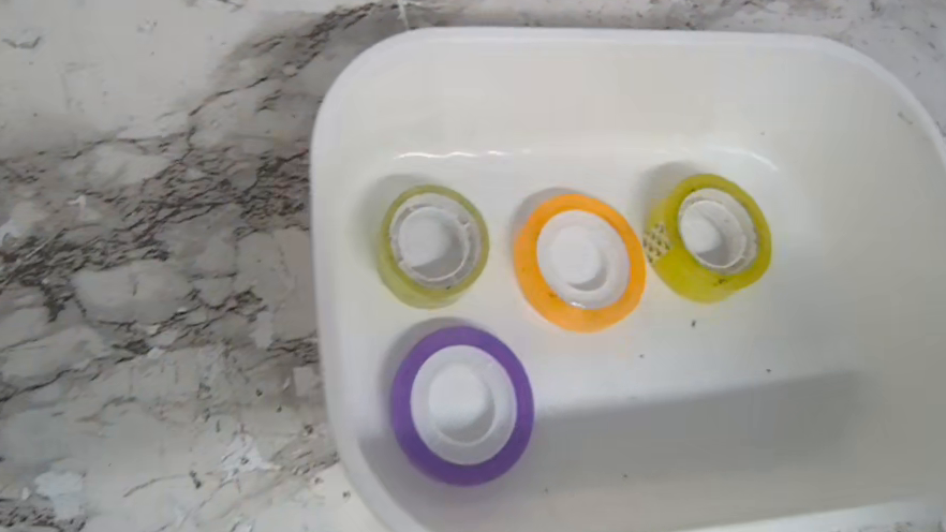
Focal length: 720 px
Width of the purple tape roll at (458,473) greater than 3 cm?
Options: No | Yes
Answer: Yes
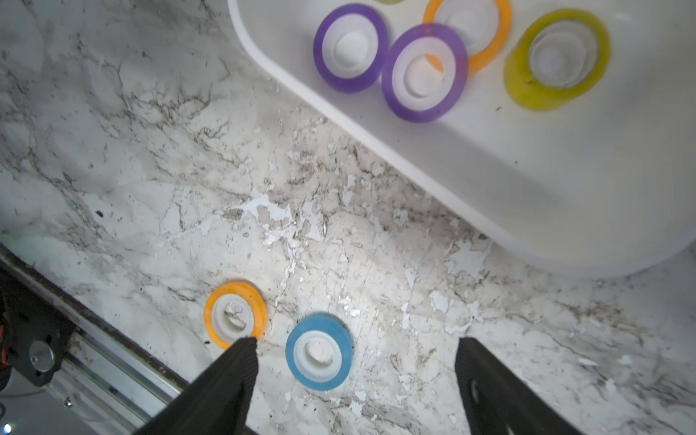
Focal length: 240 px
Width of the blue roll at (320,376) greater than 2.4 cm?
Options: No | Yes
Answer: Yes
